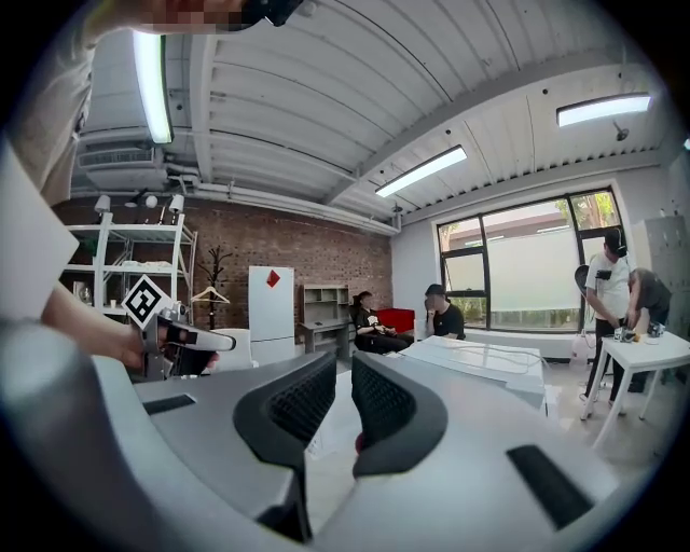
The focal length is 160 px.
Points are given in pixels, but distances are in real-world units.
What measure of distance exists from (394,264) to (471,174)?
263.3 centimetres

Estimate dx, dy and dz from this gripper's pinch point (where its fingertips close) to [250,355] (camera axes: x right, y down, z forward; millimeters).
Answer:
(-993, 818, 1337)

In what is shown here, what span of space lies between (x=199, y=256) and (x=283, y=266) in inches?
49.41

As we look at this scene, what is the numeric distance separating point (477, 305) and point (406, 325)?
149.0cm

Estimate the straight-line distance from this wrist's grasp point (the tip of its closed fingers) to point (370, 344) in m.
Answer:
2.361

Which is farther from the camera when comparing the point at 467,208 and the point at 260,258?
the point at 467,208

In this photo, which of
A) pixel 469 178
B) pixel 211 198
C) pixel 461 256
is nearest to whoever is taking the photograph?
pixel 211 198

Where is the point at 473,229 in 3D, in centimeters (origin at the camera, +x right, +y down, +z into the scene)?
(258.9, -86.7, 277.9)

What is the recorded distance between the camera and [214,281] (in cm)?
159.5

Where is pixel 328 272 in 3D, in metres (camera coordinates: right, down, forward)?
(-0.348, 0.012, 3.032)

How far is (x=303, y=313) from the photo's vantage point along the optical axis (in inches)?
101.31

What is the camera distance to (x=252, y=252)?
2.280m

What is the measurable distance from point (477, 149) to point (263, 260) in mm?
3410

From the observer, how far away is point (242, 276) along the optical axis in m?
2.159

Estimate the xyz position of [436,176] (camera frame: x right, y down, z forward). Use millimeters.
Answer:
(1426, -1525, 2199)

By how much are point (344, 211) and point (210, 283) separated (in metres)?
2.397

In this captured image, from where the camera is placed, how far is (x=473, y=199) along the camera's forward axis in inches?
95.70

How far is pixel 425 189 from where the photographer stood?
260.5 centimetres

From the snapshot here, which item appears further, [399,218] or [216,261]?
[399,218]

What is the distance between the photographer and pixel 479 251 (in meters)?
2.686

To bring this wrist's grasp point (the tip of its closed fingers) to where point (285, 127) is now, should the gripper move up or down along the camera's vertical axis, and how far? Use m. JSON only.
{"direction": "up", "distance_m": 1.608}

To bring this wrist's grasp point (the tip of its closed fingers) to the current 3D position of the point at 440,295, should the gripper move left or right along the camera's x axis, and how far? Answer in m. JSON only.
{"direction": "right", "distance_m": 1.064}

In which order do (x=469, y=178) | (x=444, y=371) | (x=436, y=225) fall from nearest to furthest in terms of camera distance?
(x=444, y=371) < (x=469, y=178) < (x=436, y=225)

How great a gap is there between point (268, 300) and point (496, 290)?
3743 mm

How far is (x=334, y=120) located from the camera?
1.320 metres

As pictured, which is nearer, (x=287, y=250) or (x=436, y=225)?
(x=287, y=250)

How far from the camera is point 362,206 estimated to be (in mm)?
3333
